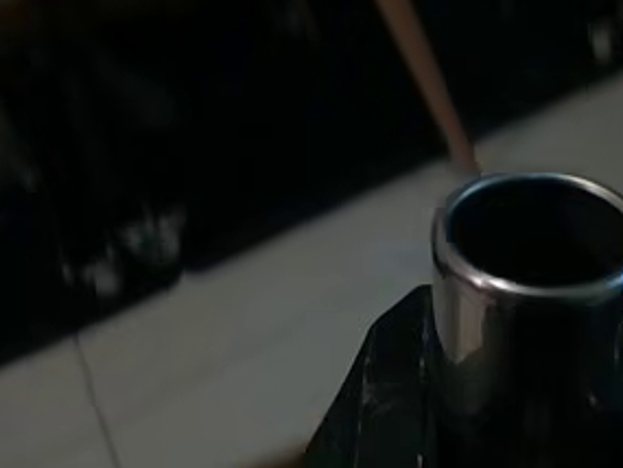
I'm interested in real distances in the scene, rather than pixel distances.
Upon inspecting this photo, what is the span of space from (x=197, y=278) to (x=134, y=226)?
10.7 centimetres

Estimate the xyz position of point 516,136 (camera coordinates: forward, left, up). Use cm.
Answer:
(119.3, -28.7, 13.7)

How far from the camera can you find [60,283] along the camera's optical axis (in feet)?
3.969

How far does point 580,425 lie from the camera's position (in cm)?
7.0

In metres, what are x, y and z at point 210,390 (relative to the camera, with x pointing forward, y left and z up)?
(0.987, 0.108, -0.171)

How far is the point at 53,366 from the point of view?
109.1 cm

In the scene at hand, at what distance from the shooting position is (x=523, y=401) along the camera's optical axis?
69 millimetres

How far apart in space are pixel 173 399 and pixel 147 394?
0.117 feet

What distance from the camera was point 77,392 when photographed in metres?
1.046

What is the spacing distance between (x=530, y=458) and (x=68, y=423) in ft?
3.285

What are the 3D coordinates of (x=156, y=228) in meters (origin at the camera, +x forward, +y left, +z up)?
(1.158, 0.196, 0.008)

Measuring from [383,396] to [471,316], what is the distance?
0.50 inches

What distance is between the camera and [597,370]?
0.068 metres

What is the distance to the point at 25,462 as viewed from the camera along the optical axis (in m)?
0.987

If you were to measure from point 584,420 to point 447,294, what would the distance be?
1.5 cm

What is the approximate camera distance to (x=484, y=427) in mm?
72

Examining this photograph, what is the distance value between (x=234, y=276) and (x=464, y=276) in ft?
3.486

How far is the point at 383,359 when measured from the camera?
8.2 centimetres
